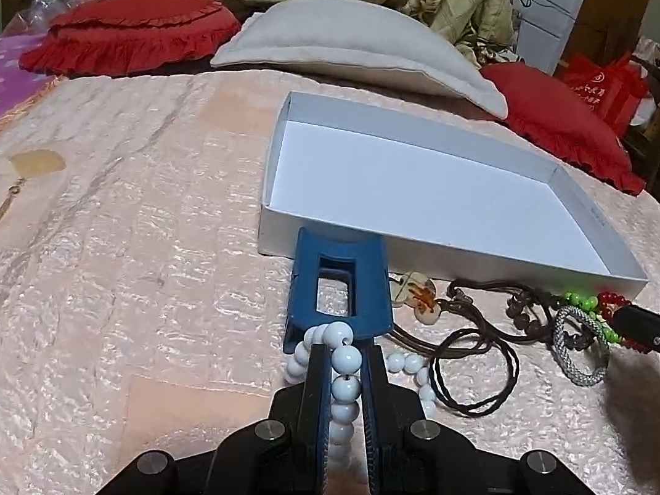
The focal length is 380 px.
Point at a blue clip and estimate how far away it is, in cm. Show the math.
Location: (359, 264)
Endpoints: (289, 290), (390, 301)
Size in the image = √((390 − 289)² + (301 − 290)²) = 102 px
Physical size ≈ 4.8 cm
Depth = focal length × physical size ÷ size in the image = 380 × 4.8 ÷ 102 = 17.9 cm
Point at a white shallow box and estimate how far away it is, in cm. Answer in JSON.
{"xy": [349, 169], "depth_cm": 31.5}
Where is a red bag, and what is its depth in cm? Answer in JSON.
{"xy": [612, 91], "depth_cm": 95.7}
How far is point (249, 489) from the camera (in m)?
0.06
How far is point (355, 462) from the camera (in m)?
0.14
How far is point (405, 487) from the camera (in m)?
0.07
